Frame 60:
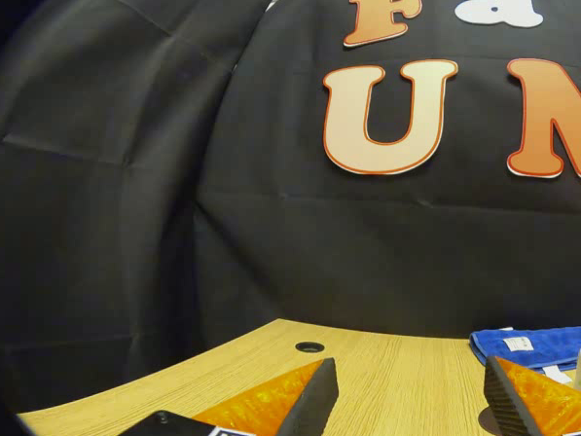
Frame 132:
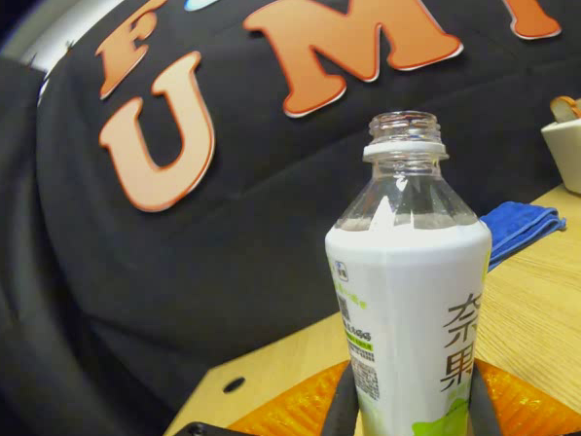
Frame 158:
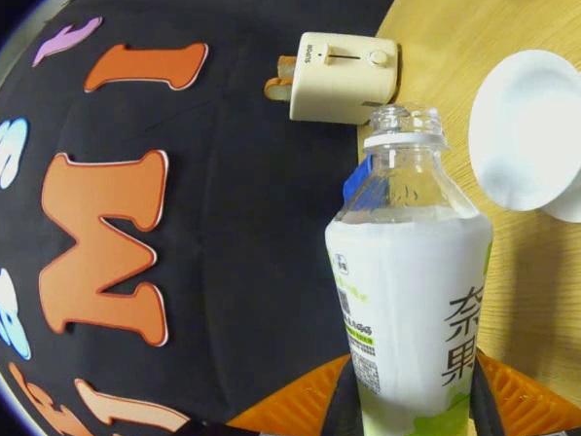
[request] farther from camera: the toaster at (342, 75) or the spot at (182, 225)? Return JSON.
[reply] {"estimate": "spot at (182, 225)"}
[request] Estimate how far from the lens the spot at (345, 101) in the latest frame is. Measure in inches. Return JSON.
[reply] {"estimate_in": 17.3}
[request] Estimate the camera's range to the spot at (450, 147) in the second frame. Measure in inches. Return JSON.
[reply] {"estimate_in": 19.7}
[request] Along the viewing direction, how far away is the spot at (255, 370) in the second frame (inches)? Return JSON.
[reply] {"estimate_in": 20.6}
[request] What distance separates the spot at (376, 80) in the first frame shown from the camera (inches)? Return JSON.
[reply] {"estimate_in": 25.8}
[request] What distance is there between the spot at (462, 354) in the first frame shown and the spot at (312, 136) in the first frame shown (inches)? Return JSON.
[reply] {"estimate_in": 24.3}
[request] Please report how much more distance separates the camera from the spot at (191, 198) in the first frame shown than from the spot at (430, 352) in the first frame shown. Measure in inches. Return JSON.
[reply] {"estimate_in": 11.7}
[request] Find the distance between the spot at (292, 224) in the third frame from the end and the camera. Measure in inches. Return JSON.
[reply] {"estimate_in": 27.7}
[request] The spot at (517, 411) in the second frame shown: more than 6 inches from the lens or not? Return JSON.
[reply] {"estimate": false}
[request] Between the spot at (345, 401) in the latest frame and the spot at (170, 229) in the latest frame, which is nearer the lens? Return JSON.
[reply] {"estimate": "spot at (345, 401) in the latest frame"}
